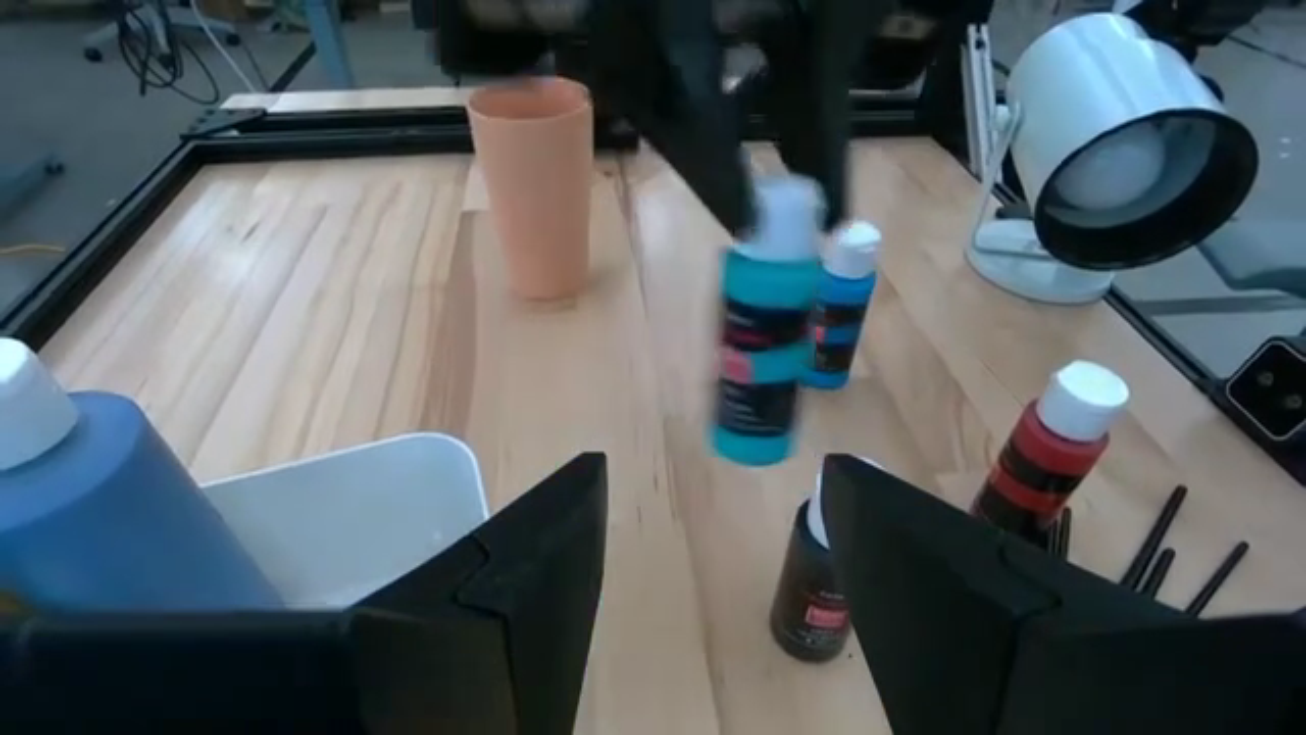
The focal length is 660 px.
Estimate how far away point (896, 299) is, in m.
0.47
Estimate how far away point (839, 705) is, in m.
0.26
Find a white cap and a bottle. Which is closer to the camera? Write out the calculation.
White cap: pixel (1086, 397), depth ≈ 25.2 cm
Bottle: pixel (772, 264), depth ≈ 18.9 cm
Depths: 18.9 < 25.2
Closer: bottle
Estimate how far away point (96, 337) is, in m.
0.43
